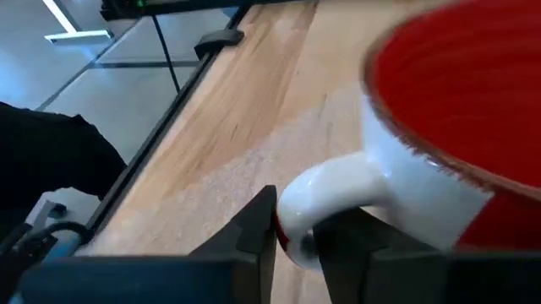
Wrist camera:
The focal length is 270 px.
the surface at (221,62) depth:
32cm
the surface at (482,103) depth:
13cm
the surface at (303,111) depth:
24cm
the surface at (311,248) depth:
9cm
the surface at (500,233) depth:
7cm
